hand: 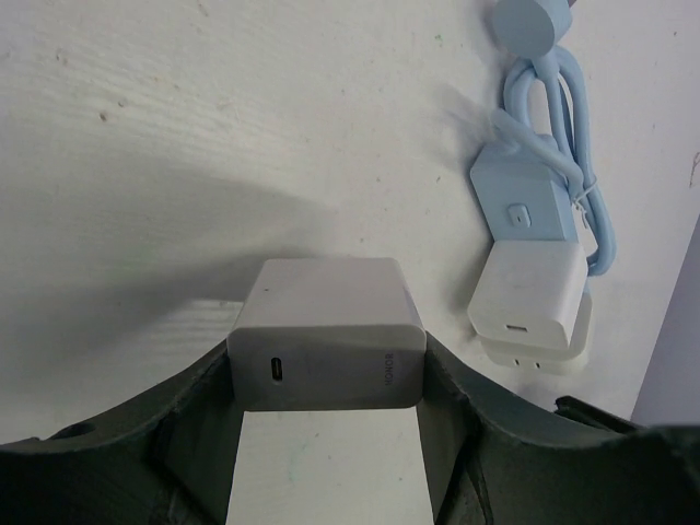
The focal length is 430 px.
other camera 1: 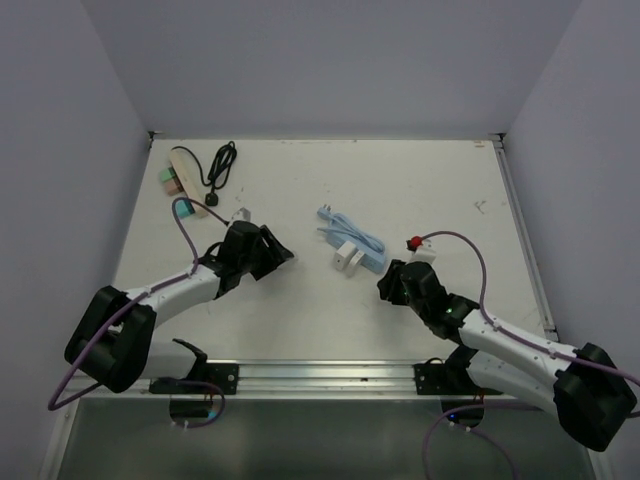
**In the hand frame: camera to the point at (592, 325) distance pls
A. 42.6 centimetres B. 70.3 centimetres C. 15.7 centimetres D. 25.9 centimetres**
D

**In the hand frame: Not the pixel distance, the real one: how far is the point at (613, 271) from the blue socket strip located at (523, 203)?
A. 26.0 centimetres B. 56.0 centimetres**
A

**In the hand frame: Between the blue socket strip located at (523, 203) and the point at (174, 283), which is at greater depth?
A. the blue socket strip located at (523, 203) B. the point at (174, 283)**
A

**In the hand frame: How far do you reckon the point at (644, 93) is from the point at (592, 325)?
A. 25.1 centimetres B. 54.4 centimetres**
A

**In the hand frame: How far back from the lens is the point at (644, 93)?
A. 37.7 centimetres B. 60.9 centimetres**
A

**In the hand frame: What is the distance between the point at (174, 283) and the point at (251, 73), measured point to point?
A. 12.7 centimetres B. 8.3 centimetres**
B

